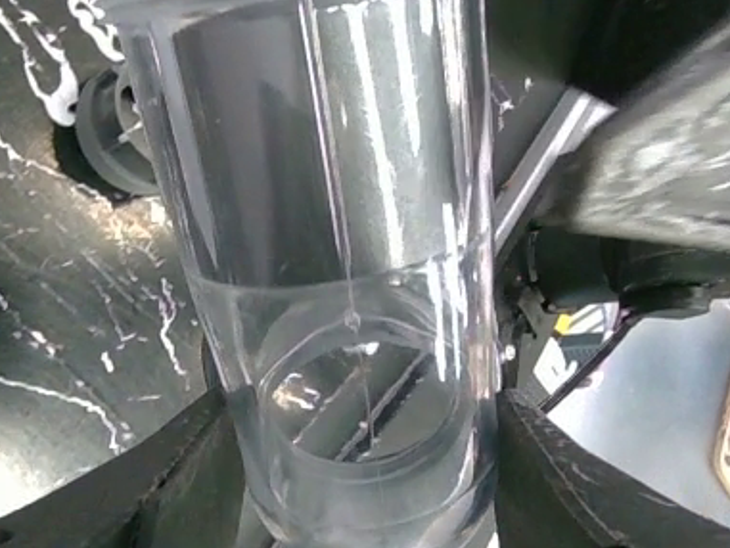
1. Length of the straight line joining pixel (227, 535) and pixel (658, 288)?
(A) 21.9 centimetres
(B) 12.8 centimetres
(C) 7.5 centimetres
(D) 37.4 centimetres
D
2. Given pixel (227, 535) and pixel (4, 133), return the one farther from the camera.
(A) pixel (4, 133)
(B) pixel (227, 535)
A
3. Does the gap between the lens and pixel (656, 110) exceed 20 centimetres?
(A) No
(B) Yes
A
